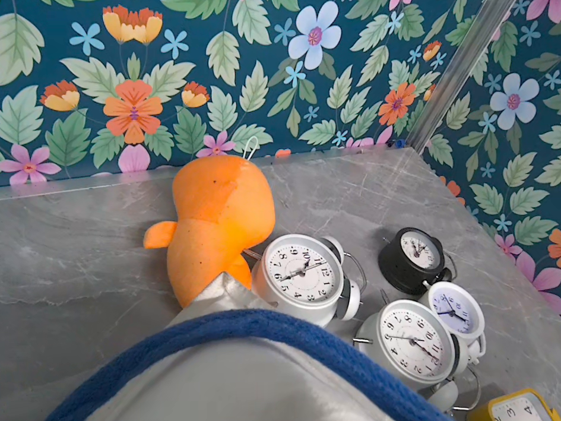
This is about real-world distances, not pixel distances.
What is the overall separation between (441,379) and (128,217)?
42.0 cm

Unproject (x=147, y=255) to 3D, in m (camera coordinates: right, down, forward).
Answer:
(-0.156, 0.053, 0.485)

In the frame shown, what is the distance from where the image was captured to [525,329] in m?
0.57

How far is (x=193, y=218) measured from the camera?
1.473ft

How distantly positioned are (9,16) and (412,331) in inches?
20.08

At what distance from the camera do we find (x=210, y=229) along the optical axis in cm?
44.0

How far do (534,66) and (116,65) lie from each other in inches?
24.87

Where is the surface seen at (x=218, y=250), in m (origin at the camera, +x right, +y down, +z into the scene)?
(-0.066, 0.043, 0.432)

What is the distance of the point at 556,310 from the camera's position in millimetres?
660

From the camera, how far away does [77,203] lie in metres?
0.51

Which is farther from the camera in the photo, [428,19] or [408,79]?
[408,79]

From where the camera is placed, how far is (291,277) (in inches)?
18.09

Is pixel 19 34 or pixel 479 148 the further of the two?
pixel 479 148

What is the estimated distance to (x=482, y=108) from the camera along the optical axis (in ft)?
2.42

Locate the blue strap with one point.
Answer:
(256, 327)

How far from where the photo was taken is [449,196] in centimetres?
78.7

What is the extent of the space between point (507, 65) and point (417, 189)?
0.810 feet

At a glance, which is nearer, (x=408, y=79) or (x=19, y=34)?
(x=19, y=34)
